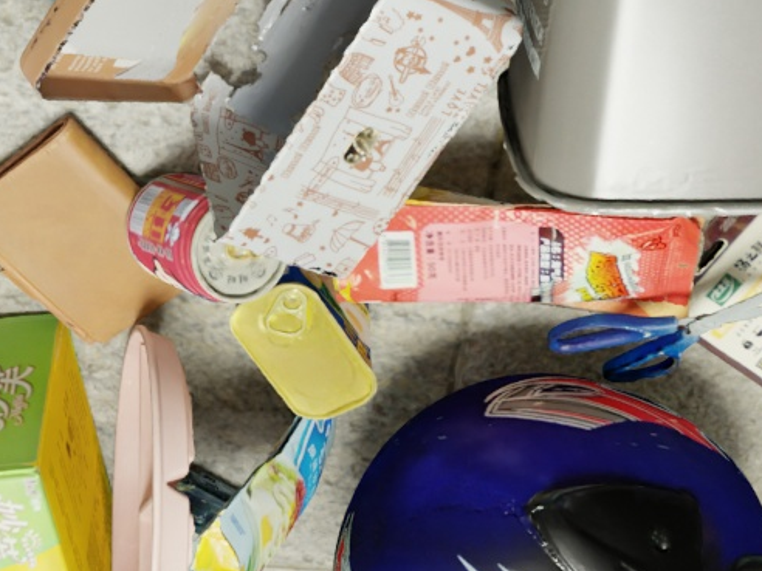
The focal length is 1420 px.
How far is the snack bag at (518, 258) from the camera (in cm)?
81.6
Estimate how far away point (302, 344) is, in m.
0.839
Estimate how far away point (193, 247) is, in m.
0.783
